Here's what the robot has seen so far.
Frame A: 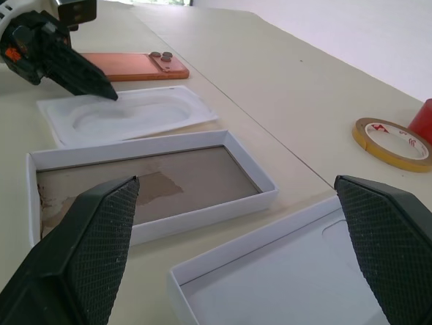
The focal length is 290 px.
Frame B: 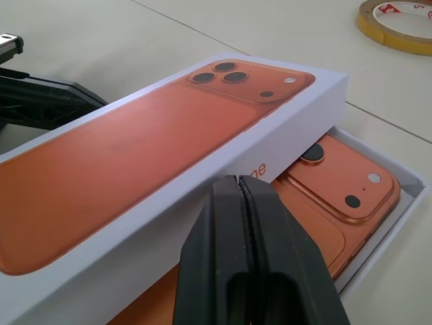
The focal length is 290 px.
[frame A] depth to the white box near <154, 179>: 25.0 centimeters
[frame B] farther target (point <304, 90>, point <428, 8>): Point <428, 8>
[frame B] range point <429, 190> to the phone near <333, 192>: 5.7 centimeters
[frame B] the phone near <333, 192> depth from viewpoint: 13.5 centimeters
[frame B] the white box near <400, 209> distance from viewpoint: 14.3 centimeters
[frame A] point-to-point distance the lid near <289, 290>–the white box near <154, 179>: 13.8 centimeters
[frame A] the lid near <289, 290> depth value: 18.9 centimeters
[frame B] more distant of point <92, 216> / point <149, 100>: Point <149, 100>
